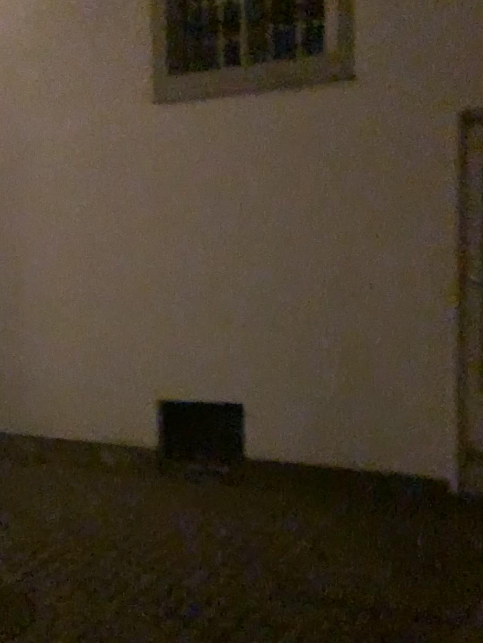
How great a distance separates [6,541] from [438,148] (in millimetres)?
3074

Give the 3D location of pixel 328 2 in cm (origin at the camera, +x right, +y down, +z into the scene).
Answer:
(48, -178, 478)

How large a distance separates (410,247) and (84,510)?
7.64ft

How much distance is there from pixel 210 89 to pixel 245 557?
271cm

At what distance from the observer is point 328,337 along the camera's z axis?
15.9ft

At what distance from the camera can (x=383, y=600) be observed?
3511 millimetres

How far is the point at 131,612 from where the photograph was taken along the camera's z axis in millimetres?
3507

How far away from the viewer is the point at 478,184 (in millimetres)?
4669

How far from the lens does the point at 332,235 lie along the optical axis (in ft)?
15.7

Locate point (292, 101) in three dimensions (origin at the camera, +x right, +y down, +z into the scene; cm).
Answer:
(29, -126, 487)

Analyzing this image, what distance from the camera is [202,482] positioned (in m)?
4.92

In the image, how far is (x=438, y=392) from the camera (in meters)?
4.61

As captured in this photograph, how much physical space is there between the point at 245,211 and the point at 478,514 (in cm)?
215

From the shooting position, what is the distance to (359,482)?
478 cm

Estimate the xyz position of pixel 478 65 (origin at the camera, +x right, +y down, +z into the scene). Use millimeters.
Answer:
(1226, -1325, 4442)

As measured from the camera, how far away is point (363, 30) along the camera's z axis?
15.4 ft
